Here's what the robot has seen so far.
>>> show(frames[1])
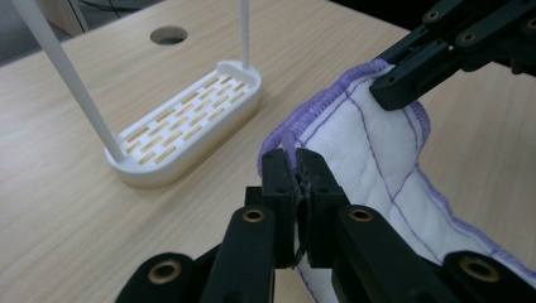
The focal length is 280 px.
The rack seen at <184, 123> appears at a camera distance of 0.257 m.
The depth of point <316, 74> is 0.335 m.
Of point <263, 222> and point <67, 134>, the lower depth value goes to point <263, 222>.
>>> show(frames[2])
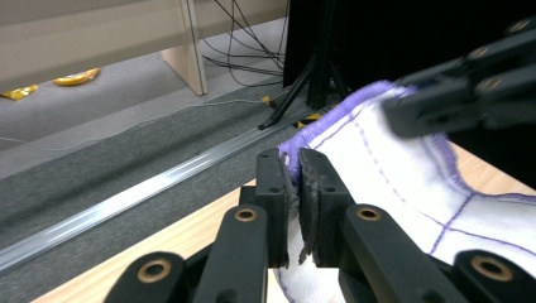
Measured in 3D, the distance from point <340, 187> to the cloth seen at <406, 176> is 0.094 m.
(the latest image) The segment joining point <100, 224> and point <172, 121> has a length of 0.614 m.
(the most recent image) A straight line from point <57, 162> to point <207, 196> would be 0.722 m long.
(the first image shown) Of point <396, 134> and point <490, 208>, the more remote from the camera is point <490, 208>.
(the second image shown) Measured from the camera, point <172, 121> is 1.440 m away.
